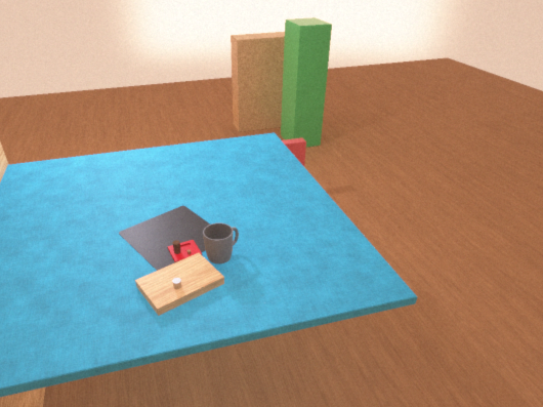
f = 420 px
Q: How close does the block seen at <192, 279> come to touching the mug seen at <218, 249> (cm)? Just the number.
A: 1.4
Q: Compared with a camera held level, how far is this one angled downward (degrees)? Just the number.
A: 31
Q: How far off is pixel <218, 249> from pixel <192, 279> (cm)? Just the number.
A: 11.2
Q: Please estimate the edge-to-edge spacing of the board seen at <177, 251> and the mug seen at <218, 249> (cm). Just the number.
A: 1.4
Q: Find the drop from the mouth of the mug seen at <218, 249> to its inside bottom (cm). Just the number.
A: 8.2
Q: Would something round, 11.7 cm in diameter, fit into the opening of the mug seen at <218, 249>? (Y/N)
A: N
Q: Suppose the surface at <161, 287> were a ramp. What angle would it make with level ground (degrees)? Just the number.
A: 0
